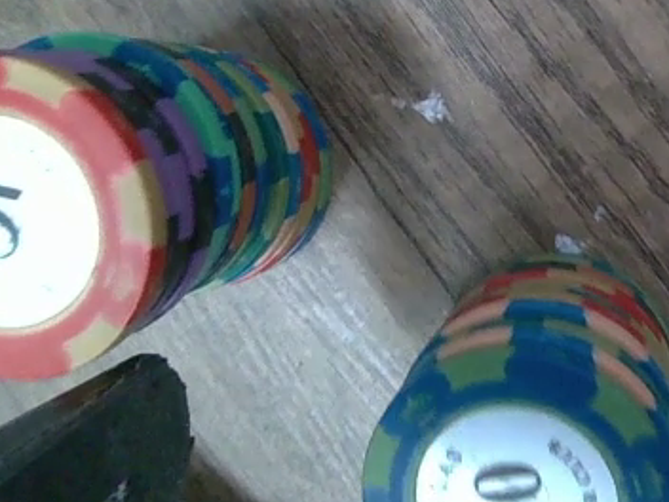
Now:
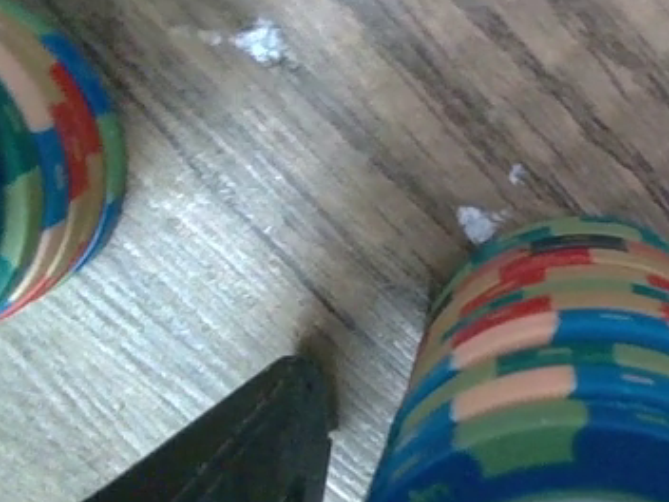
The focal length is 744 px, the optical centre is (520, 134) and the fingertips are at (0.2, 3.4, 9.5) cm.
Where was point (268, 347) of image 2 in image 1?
[409, 328]
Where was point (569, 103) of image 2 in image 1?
[640, 164]
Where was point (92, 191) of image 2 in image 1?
[311, 199]
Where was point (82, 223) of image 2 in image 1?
[303, 220]
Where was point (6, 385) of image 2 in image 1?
[225, 338]
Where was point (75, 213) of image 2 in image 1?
[301, 212]
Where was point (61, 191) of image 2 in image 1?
[298, 195]
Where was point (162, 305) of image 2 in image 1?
[339, 289]
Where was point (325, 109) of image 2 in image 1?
[469, 156]
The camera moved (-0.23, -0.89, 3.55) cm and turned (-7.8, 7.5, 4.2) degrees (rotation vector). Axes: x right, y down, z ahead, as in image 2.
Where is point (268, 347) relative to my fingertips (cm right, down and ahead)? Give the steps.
Match in image 1: (409, 328)
Lens distortion: small
With the camera's turn undone = (409, 328) rotated by (7.8, -7.5, -4.2) degrees = (322, 238)
Shift in y = 238 − 347 = -109 px
Pixels from centre = 238 − 134 = 104 px
Depth = (focal length × move down − pixels from centre × move ahead) ÷ shift = (744 × (-0.89) − 104 × 3.55) ÷ (-109) = (-662.16 − 369.2) ÷ (-109) = -1031.36 ÷ (-109) = 9.5 cm
Right of the camera = (x − centre x) × depth ÷ focal length = (268 − 520) × 9.5 ÷ 744 = -3.2 cm
Down from the camera = (y − centre y) × depth ÷ focal length = (347 − 134) × 9.5 ÷ 744 = 2.7 cm
From the fingertips = (right, down, depth) − fingertips = (-3.2, 2.7, 9.5) − (0.2, 3.4, 9.5) = (-3.4, -0.7, 0.0) cm
Is that point where the fingertips would close? maybe
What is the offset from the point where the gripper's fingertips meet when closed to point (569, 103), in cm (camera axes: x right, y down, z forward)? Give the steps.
Match in image 1: (640, 164)
Lens distortion: small
With the camera's turn undone = (640, 164) rotated by (7.8, -7.5, -4.2) degrees = (540, 57)
Shift in y = 57 − 103 = -46 px
Pixels from centre = 57 − 134 = -77 px
Depth = (focal length × move down − pixels from centre × move ahead) ÷ shift = (744 × (-0.89) − (-77) × 3.55) ÷ (-46) = (-662.16 − (-273.35)) ÷ (-46) = -388.81 ÷ (-46) = 8.5 cm
Right of the camera = (x − centre x) × depth ÷ focal length = (569 − 520) × 8.5 ÷ 744 = 0.6 cm
Down from the camera = (y − centre y) × depth ÷ focal length = (103 − 134) × 8.5 ÷ 744 = -0.4 cm
From the fingertips = (right, down, depth) − fingertips = (0.6, -0.4, 8.5) − (0.2, 3.4, 9.5) = (0.4, -3.8, -1.0) cm
Is that point where the fingertips would close? no
